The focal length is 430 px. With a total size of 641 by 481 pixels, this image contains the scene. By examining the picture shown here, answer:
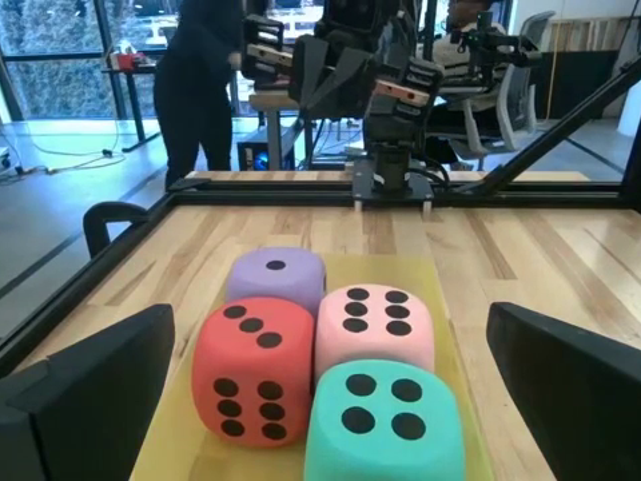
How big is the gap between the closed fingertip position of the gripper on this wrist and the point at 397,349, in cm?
18.4

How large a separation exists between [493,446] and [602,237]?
41.2 centimetres

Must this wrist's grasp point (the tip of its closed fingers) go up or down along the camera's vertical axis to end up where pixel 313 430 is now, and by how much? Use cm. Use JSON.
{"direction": "down", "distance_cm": 7.9}

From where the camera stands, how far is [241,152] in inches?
101.50

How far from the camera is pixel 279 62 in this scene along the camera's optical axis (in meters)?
0.396

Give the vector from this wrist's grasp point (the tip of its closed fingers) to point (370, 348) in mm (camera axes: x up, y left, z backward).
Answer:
(-49, -28, -172)

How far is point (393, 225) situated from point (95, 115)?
510.3cm

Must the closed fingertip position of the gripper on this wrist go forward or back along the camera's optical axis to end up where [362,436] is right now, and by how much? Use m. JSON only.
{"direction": "forward", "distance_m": 0.106}

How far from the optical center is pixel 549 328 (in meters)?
0.091

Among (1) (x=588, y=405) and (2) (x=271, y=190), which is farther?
(2) (x=271, y=190)

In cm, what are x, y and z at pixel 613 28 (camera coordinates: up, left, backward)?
(192.7, -266.1, -406.7)

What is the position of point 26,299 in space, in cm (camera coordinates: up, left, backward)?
(-28.7, 142.5, -200.4)

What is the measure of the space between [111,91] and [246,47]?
501.3 cm

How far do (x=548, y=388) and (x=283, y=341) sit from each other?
211 mm

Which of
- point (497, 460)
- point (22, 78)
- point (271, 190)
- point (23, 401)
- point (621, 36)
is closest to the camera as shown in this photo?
point (23, 401)

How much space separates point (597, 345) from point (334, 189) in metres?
0.678

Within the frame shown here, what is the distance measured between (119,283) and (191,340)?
0.513 ft

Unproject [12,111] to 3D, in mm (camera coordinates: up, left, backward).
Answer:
(1470, 3510, -4727)

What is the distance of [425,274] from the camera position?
513 millimetres

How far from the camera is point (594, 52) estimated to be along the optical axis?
393.1 centimetres

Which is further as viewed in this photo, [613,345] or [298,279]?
[298,279]

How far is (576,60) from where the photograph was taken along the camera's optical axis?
3.939 metres

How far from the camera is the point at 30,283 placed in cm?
212.8

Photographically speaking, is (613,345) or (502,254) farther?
(502,254)

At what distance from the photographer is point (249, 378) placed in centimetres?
27.0

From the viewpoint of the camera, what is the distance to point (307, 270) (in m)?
0.369

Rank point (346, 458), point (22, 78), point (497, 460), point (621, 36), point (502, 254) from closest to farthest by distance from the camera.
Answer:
point (346, 458)
point (497, 460)
point (502, 254)
point (621, 36)
point (22, 78)
